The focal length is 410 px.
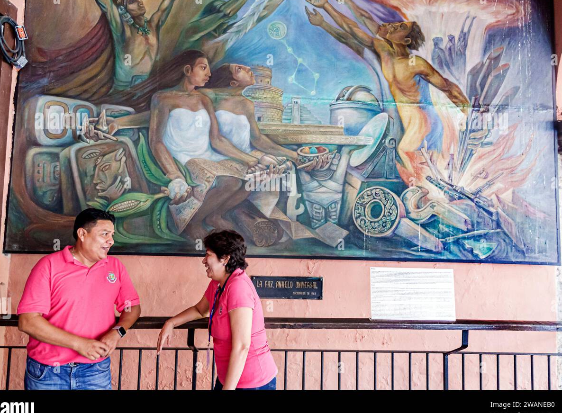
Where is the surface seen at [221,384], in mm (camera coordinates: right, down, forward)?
(-302, 898, 2050)

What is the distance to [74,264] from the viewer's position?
2205 millimetres

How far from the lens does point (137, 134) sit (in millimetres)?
3590

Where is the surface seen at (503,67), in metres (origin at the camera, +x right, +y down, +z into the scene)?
(2.12, -1.32, 3.95)

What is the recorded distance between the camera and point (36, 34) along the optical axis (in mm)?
3615

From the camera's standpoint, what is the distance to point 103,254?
7.57 feet

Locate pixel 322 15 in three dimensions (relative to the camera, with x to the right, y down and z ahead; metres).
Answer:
(0.39, -1.79, 3.83)

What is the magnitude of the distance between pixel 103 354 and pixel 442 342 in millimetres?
2864

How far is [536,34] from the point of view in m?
4.03

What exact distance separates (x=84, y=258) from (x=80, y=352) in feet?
1.67

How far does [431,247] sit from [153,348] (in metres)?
2.51

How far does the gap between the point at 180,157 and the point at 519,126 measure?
10.4ft

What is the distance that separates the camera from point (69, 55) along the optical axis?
3.61 meters

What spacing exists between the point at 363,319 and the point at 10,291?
294cm

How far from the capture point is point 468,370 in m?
3.70

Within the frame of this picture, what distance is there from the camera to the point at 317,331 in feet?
11.9

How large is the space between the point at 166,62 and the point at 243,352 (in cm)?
280

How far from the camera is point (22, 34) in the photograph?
347 cm
